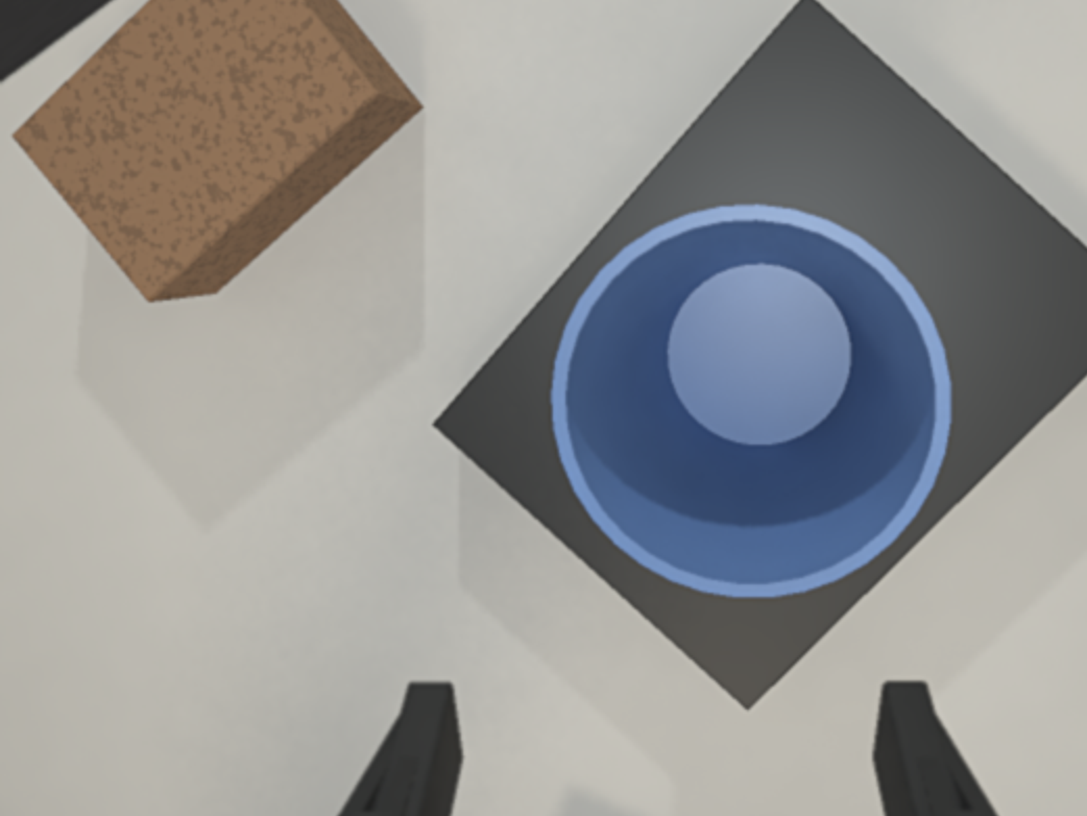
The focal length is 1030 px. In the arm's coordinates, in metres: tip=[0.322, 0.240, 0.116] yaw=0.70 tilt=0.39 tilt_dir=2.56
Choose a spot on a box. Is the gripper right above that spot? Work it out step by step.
Box: at (902, 199)
Where the gripper would land: (731, 455)
Error right in the picture ~ 0.047 m
Error up in the picture ~ 0.073 m
Picture right, in the arm's axes = (cos(yaw), sin(yaw)) = (cos(0.70), sin(0.70)) = (0.765, 0.644)
Picture up, in the arm's axes = (-sin(yaw), cos(yaw)) = (-0.644, 0.765)
Move = error right * picture right + error up * picture up = 0.047 * (0.765, 0.644) + 0.073 * (-0.644, 0.765) = (-0.011, 0.086) m
New position = tip + move = (0.322, 0.240) + (-0.011, 0.086) = (0.311, 0.326) m
Length of the move = sqrt((-0.011)**2 + 0.086**2) = 0.087 m
Lined up (within 0.02 m)? 0.087 >= 0.02, so no
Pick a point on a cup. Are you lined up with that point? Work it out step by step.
Cup: at (752, 401)
Where the gripper would land: (731, 455)
Error right in the picture ~ 0.005 m
Error up in the picture ~ 0.014 m
Picture right, in the arm's axes = (cos(yaw), sin(yaw)) = (cos(0.70), sin(0.70)) = (0.765, 0.644)
Picture up, in the arm's axes = (-sin(yaw), cos(yaw)) = (-0.644, 0.765)
Move = error right * picture right + error up * picture up = 0.005 * (0.765, 0.644) + 0.014 * (-0.644, 0.765) = (-0.005, 0.014) m
New position = tip + move = (0.322, 0.240) + (-0.005, 0.014) = (0.317, 0.254) m
Length of the move = sqrt((-0.005)**2 + 0.014**2) = 0.015 m
Lined up (within 0.02 m)? 0.015 < 0.02, so yes
